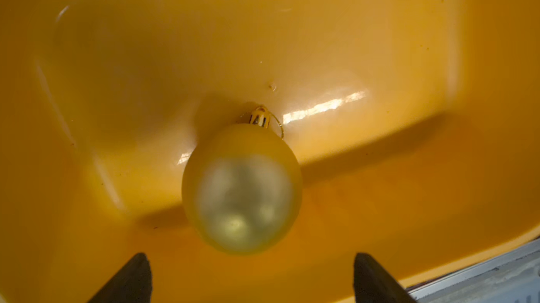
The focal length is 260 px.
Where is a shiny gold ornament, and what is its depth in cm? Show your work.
Location: (242, 181)
Endpoints: (190, 221), (295, 157)
Apparent size = sqrt((295 - 190)^2 + (221 - 157)^2) = 123 px
True size: about 5.9 cm
Depth = focal length * true size / apparent size = 260 * 5.9 / 123 = 12.5 cm
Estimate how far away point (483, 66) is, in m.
0.141
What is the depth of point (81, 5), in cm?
12.4
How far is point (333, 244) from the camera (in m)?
0.138
